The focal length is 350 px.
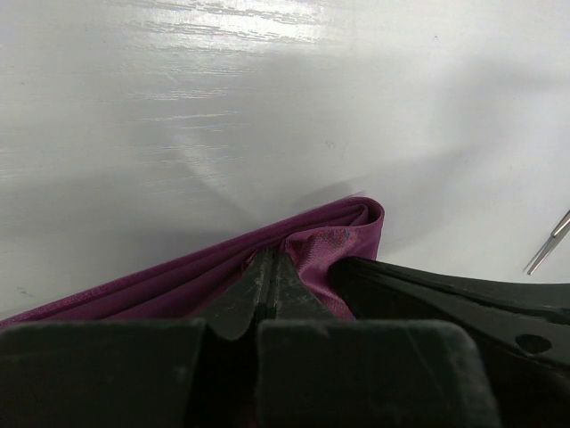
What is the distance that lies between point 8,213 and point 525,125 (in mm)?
281

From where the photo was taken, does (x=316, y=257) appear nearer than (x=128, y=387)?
No

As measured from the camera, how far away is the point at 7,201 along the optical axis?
9.5 centimetres

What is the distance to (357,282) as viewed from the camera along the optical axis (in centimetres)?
14.8

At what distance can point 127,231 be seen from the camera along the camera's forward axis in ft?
0.385

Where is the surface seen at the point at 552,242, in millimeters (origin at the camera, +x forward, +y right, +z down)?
(371, 286, 26)

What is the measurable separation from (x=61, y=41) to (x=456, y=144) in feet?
0.622

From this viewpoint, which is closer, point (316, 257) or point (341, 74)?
point (341, 74)

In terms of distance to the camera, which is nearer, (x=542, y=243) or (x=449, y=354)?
(x=449, y=354)

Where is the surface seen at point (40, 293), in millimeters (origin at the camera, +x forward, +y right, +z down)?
(111, -79, 24)

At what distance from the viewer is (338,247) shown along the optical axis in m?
0.157

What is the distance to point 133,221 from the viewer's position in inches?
4.60

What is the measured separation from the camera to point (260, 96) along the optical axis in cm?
12.1

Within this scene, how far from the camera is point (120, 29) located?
0.092 m

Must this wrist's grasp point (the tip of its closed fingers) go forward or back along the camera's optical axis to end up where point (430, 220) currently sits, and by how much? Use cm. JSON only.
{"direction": "forward", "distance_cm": 7.1}

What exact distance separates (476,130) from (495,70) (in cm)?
3.3

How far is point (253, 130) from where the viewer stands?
4.96 inches

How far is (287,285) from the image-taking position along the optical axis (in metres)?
0.102

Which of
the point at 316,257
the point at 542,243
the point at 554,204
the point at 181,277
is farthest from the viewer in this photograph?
the point at 542,243

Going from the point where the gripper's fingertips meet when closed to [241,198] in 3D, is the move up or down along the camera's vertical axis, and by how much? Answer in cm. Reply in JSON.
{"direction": "up", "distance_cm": 2.4}

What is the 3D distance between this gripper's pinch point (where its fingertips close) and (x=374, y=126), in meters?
0.074

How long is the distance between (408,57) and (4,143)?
0.148 m

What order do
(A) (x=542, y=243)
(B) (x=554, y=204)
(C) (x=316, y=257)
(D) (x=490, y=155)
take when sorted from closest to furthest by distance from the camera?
1. (C) (x=316, y=257)
2. (D) (x=490, y=155)
3. (B) (x=554, y=204)
4. (A) (x=542, y=243)

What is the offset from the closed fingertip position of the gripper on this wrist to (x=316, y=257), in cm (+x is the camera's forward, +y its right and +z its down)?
(0.7, 1.9, 0.1)

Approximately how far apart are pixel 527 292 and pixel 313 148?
9.7cm

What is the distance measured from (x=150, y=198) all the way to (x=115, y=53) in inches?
1.75

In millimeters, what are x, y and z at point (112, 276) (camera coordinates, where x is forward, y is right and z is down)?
(122, -62, 20)
